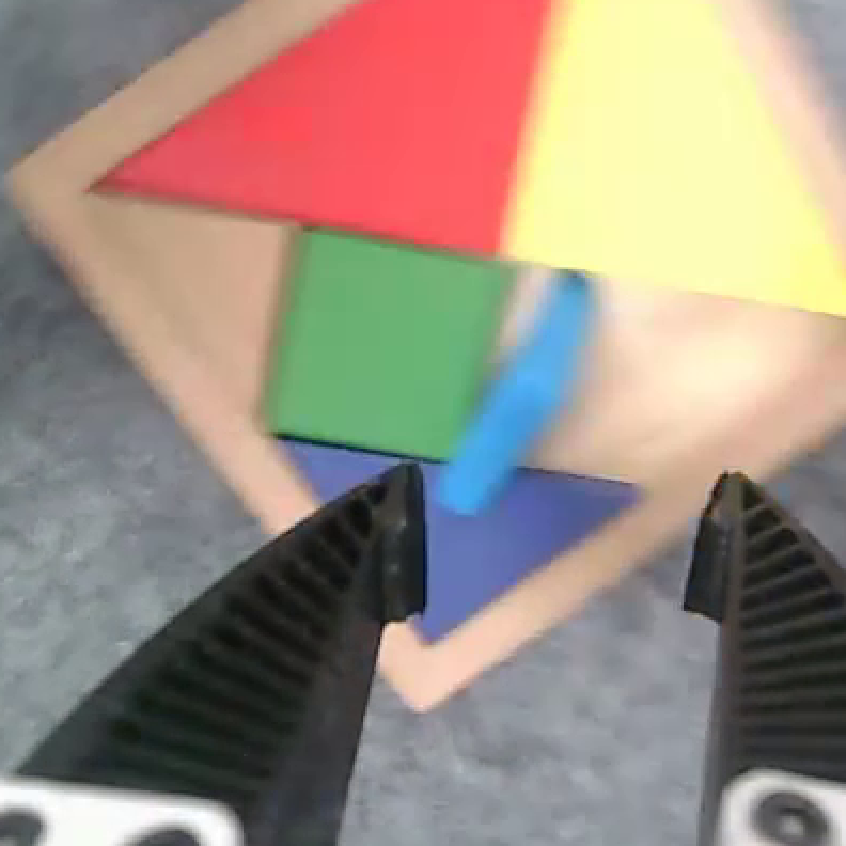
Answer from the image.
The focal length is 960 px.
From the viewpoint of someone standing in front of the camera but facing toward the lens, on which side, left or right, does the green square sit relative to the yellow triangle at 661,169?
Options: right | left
right
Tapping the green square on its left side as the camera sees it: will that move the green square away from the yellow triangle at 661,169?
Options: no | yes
no
